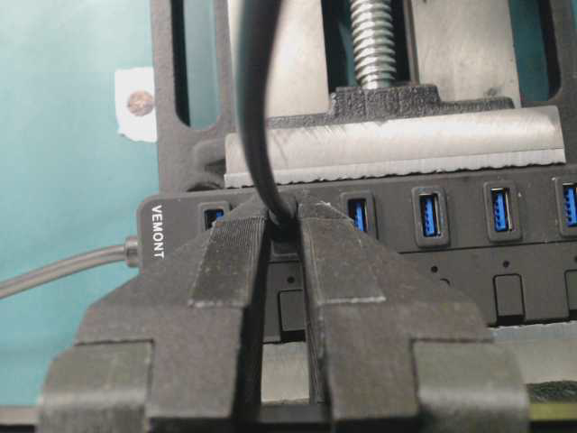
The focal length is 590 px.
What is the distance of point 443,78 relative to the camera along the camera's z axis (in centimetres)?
20.2

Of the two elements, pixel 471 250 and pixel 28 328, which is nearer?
pixel 471 250

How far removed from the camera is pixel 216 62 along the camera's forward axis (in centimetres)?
23.1

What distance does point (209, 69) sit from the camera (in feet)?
0.780

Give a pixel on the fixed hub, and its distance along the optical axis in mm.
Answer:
(468, 225), 171 mm

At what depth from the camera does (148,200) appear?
17.4 centimetres

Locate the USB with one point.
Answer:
(282, 223)

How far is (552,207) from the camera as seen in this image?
0.560ft

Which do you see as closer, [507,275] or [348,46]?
[507,275]

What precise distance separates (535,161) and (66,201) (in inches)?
6.80

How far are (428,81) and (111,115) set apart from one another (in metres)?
0.124

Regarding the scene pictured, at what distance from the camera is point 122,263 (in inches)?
9.11

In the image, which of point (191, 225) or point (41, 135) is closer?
point (191, 225)

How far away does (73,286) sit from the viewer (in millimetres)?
231

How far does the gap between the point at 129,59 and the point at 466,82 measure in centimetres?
13.2

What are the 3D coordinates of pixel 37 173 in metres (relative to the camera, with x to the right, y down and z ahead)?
(-0.100, -0.020, 0.235)

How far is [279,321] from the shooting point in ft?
0.560

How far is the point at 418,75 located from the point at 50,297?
0.163 meters

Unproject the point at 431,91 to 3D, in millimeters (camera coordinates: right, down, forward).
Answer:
(45, -41, 182)
